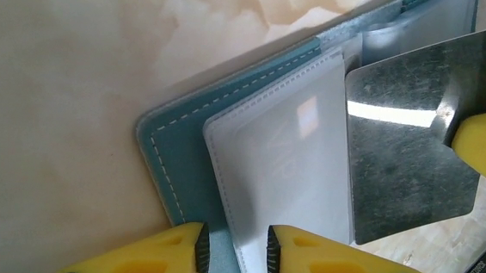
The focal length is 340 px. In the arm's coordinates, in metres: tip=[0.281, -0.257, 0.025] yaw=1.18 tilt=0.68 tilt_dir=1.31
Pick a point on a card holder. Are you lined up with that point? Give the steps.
Card holder: pixel (277, 145)
Where the gripper would land if lowered straight down: (226, 229)
Gap right in the image ≈ 0.018 m
Gap up in the image ≈ 0.022 m
Image right, in the arm's axes = (cos(yaw), sin(yaw)) = (cos(1.18), sin(1.18)) = (0.381, 0.925)
Image up, in the arm's axes = (-sin(yaw), cos(yaw)) = (-0.925, 0.381)
Move = gap right · image right + gap up · image up = 0.018 · (0.381, 0.925) + 0.022 · (-0.925, 0.381) = (-0.013, 0.025) m
New position = tip + move = (0.281, -0.257) + (-0.013, 0.025) = (0.268, -0.232) m
Distance to move = √((-0.013)² + 0.025²) = 0.028 m
Lined up (within 0.02 m)? 0.028 ≥ 0.02, so no
